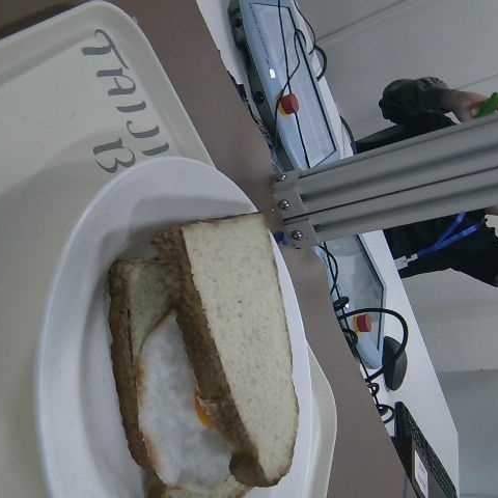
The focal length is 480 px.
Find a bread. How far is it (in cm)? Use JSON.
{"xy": [219, 264], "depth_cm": 23.9}
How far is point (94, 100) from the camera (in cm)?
25.9
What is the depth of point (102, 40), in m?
0.273
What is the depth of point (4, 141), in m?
0.208
